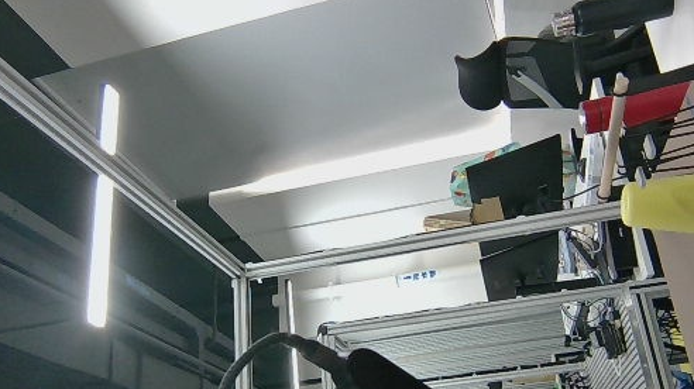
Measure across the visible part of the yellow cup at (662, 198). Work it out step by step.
Actual size ≈ 6.4 cm
Edges: (662, 178), (662, 229)
Apparent size = 229 - 178 = 51 px
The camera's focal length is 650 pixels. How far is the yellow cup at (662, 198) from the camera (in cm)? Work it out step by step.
Depth = focal length × actual size / apparent size = 650 × 6.4 / 51 = 81.6 cm
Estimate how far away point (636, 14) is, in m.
1.34
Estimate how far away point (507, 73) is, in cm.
306.4
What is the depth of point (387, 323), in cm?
223.5
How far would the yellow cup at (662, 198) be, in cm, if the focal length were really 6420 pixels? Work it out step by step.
Depth = focal length × actual size / apparent size = 6420 × 6.4 / 51 = 805.6 cm
